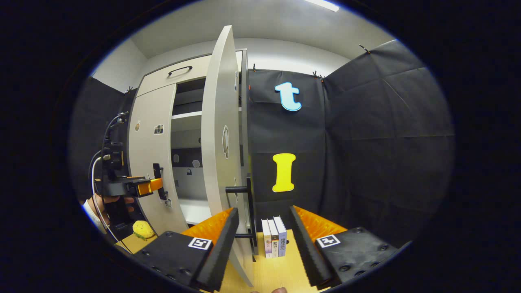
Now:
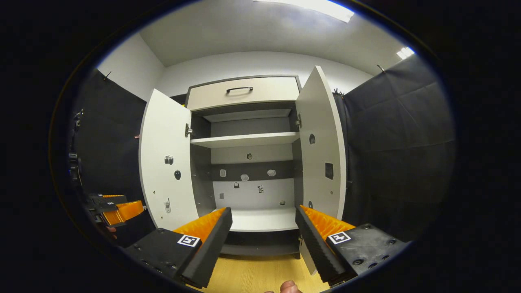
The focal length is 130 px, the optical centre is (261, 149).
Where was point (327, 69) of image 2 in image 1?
[311, 55]
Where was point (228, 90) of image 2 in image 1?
[170, 72]
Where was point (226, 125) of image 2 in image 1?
[181, 108]
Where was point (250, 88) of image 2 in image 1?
[189, 67]
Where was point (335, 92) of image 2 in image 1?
[314, 75]
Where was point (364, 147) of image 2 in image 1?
[343, 135]
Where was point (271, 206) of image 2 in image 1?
hidden
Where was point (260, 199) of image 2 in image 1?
hidden
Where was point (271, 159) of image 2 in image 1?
hidden
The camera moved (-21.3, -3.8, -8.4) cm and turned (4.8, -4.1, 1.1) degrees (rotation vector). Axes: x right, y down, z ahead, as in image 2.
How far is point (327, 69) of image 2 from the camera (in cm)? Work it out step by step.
Same point in image 1: (311, 55)
Lens distortion: too large to triangulate
Depth by eye ≈ 115.1 cm
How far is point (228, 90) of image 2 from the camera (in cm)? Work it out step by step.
Same point in image 1: (170, 72)
Lens distortion: too large to triangulate
Depth by eye ≈ 47.3 cm
